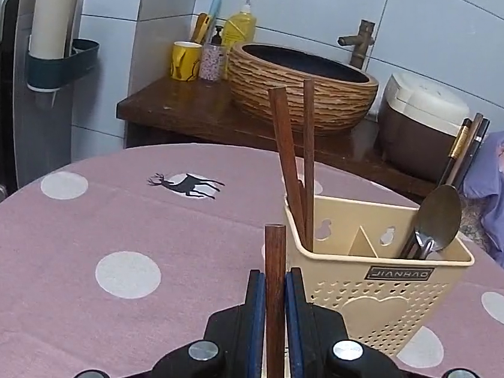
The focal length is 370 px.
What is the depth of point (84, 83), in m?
0.81
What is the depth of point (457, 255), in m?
0.26
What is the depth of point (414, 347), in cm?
35.4
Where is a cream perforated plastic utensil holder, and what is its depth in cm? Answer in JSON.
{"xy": [353, 272], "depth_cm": 22.2}
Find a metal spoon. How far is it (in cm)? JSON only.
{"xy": [436, 223], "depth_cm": 27.5}
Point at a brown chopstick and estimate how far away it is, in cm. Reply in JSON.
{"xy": [276, 96], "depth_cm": 21.4}
